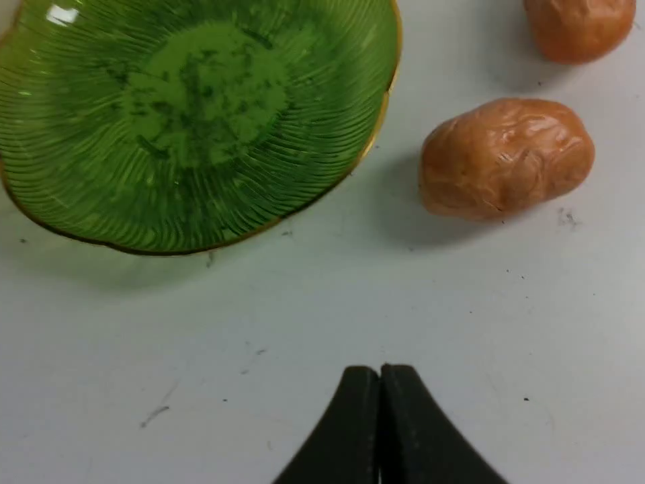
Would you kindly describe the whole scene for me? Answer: The view looks down on a pale surface with some small dark marks and specks. A dish is partly in view on one side, and two wrinkled, rounded items that look like potatoes or fruit lie on the other. The tips of a gripper reach in from the edge of the picture.
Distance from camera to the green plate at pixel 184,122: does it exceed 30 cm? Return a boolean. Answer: True
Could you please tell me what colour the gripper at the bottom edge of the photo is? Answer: The gripper is black.
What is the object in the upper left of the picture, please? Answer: It is a shallow glass dish or plate with a ridged pattern.
